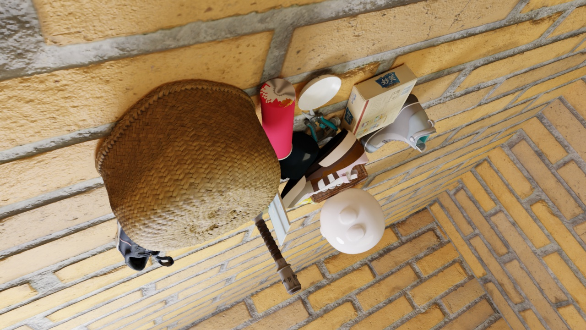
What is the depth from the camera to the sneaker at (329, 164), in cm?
114.2
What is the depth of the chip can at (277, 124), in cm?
88.1
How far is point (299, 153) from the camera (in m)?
1.028
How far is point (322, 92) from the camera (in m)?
0.877
